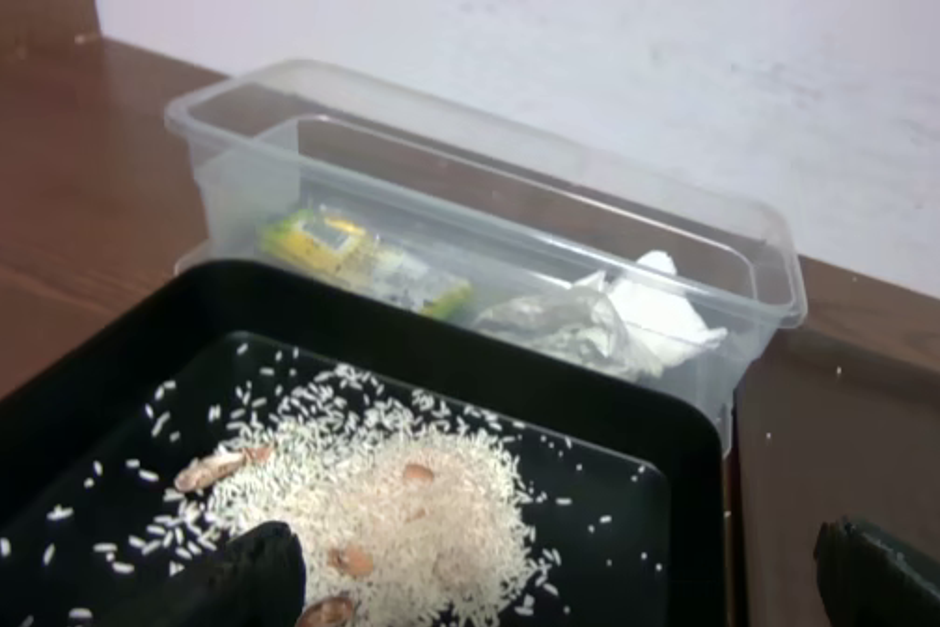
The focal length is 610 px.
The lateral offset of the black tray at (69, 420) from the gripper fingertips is 19.1 centimetres to the left.
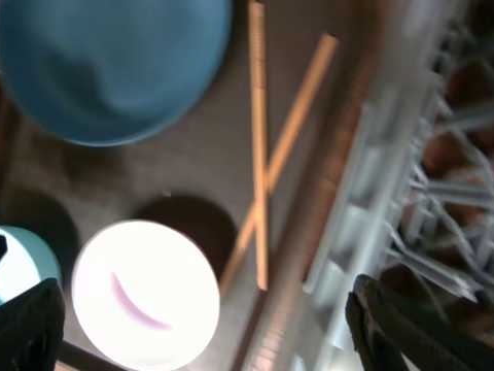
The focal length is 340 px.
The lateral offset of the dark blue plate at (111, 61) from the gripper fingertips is 8.5 centimetres to the left.
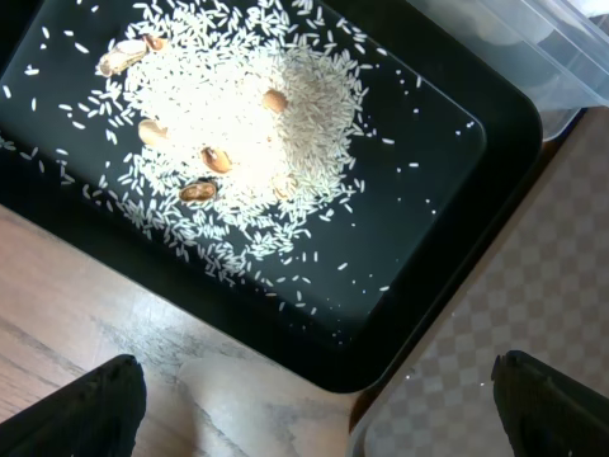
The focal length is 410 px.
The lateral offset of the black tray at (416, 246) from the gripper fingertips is 6.3 centimetres to the right.
